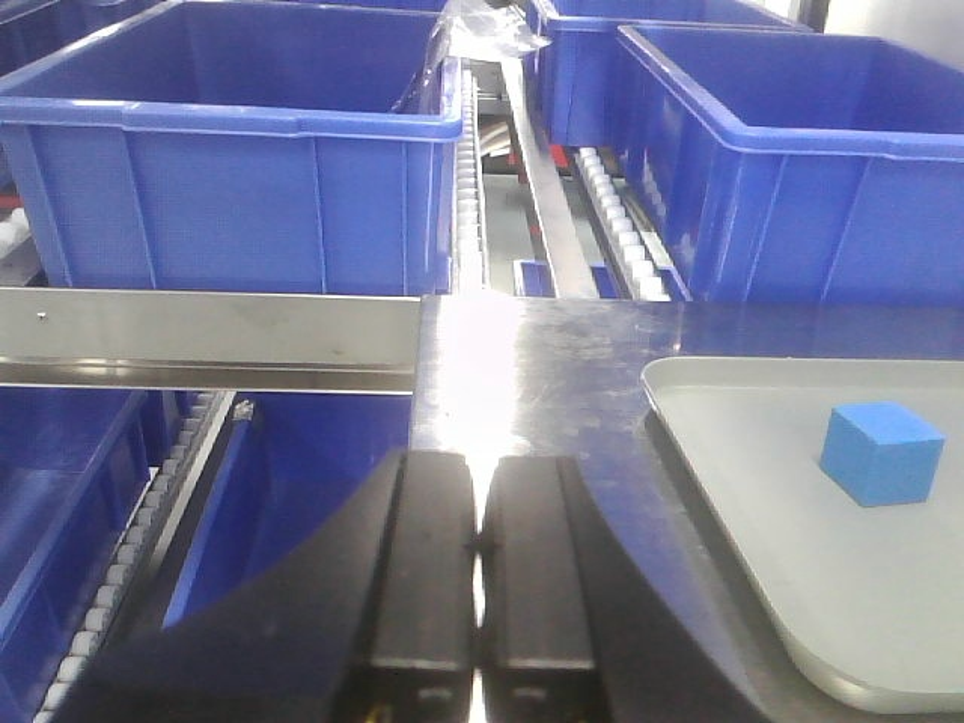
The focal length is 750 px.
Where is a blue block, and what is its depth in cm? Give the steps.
Position in the image: (884, 454)
Endpoints: (867, 506), (893, 402)
Apparent size = √((893 - 867)² + (506 - 402)²) = 107 px
True size ≈ 5.3 cm
Distance from the camera = focal length × true size / apparent size = 750 × 5.3 / 107 = 37.1 cm
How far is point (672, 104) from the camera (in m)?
0.707
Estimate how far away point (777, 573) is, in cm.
31.4
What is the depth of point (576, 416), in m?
0.425
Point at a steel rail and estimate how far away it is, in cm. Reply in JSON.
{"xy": [198, 336], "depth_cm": 62.1}
